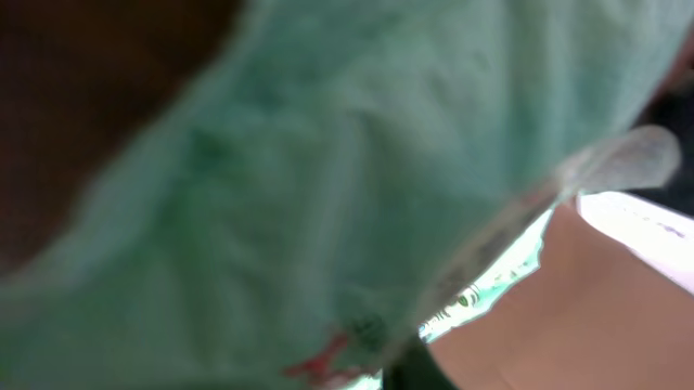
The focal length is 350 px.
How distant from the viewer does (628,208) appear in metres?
0.155

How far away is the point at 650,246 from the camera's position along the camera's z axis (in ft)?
0.581

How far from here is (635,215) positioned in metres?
0.156

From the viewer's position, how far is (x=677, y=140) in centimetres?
14.2

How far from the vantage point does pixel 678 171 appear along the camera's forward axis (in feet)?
0.453

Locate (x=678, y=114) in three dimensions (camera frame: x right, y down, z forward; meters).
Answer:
(0.136, -0.034, 0.144)

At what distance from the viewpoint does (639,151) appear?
148mm

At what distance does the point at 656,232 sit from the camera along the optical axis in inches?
6.23

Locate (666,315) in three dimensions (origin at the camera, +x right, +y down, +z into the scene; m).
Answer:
(0.663, 0.251, 0.730)

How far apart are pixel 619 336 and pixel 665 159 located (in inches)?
32.43

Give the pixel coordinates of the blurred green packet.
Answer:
[326, 184]

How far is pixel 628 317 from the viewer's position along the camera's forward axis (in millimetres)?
754
